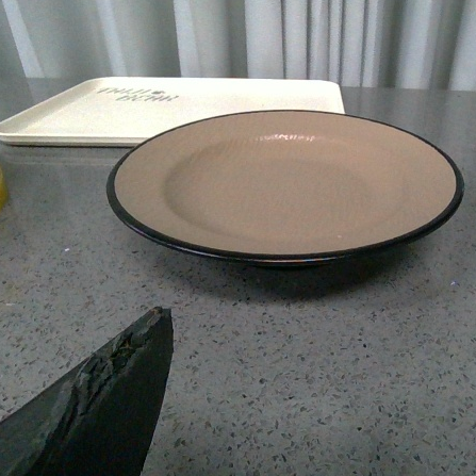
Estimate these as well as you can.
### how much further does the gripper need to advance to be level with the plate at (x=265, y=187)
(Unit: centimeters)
Something like 21.6 centimeters.

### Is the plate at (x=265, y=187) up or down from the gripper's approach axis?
The gripper should go down.

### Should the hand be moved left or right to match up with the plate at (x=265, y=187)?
From what I can see, left.

